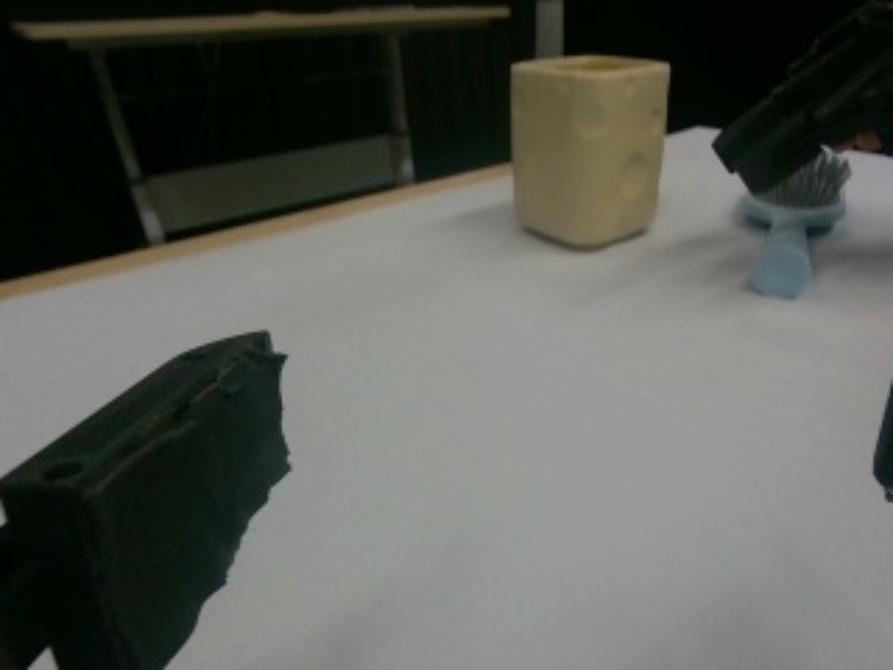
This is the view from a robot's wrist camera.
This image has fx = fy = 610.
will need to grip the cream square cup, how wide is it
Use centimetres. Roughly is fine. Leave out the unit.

10

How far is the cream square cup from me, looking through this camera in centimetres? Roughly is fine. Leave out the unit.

36

